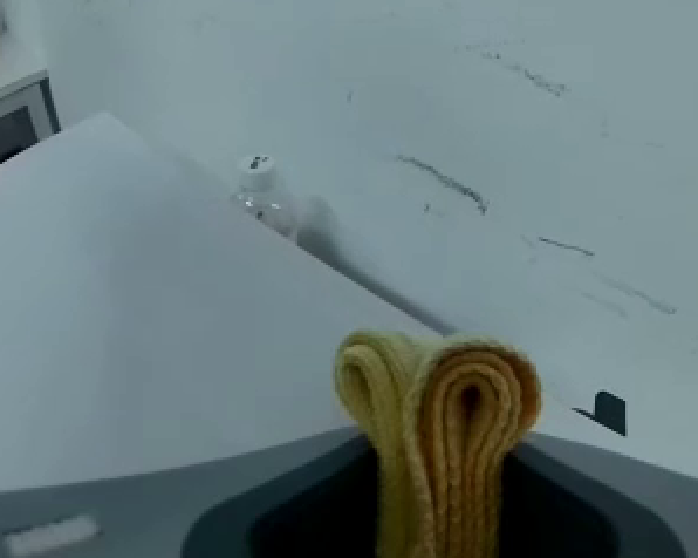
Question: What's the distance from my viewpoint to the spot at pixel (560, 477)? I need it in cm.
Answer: about 6.4 cm

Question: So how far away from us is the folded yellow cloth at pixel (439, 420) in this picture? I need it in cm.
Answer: about 7.9 cm

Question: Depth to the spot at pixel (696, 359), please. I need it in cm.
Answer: about 19.3 cm

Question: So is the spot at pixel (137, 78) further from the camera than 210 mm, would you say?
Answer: yes

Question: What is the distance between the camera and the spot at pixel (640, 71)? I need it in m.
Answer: about 0.128 m

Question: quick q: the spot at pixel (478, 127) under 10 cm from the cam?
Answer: no

